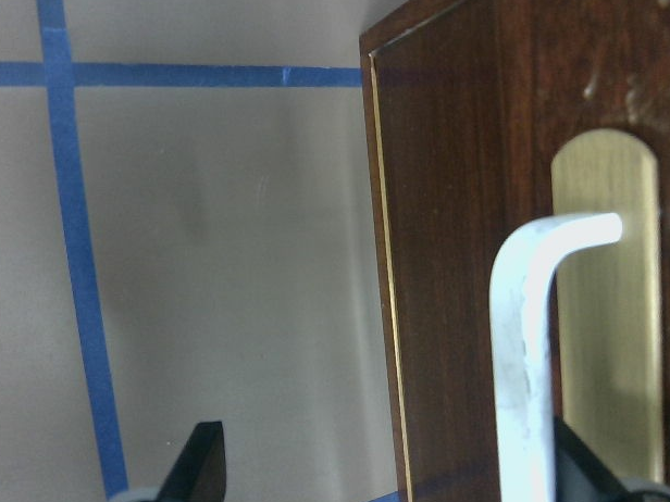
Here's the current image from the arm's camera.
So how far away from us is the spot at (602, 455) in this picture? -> about 144 mm
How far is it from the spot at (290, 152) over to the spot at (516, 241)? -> about 149 mm
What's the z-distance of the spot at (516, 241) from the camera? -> about 133 mm
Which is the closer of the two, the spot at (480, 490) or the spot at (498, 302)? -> the spot at (498, 302)
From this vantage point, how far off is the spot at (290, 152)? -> about 255 mm
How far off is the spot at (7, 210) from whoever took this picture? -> about 209 mm
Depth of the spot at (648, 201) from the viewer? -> about 126 mm
